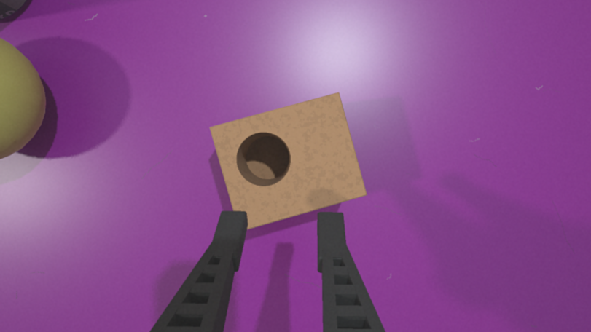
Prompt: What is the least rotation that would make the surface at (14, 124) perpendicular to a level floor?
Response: 13°.

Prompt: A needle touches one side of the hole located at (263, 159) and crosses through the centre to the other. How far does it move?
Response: 25 mm.

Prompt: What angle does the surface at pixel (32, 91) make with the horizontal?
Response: 90°.

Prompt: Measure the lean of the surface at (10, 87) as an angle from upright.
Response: 26°.

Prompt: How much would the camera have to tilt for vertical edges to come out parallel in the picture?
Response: 87°.

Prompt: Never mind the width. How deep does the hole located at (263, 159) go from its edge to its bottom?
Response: 47 mm.

